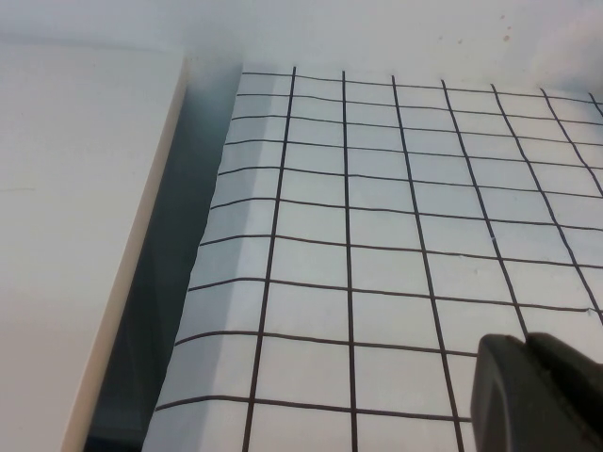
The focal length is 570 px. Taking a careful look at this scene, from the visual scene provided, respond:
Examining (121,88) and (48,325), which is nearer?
(48,325)

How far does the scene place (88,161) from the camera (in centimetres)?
43.7

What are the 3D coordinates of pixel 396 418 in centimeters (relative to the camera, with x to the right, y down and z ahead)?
(5.0, 10.2, 31.4)

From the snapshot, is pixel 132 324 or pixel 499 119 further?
pixel 132 324

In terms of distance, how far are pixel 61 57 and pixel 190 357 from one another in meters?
0.373

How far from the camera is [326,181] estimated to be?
0.464 metres

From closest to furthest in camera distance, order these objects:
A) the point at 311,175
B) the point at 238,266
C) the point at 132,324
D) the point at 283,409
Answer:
the point at 283,409
the point at 238,266
the point at 311,175
the point at 132,324

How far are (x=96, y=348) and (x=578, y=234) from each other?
35.8cm

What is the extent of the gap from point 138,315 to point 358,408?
21.57 inches

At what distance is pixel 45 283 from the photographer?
0.342m

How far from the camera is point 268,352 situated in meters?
0.334

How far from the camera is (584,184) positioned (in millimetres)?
502

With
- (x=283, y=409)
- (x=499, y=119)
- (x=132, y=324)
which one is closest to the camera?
(x=283, y=409)

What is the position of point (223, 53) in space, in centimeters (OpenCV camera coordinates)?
(-8.2, -18.3, 58.8)

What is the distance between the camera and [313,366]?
33.0 cm

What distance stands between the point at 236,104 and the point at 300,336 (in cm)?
27.5

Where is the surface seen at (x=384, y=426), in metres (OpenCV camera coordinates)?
(0.043, 0.104, 0.309)

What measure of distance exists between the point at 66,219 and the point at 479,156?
348 millimetres

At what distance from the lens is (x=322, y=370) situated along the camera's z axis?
1.080ft

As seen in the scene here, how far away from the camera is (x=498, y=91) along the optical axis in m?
0.620

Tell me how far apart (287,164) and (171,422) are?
0.238 metres

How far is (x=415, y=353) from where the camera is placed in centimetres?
34.7

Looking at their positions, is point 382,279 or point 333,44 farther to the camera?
point 333,44
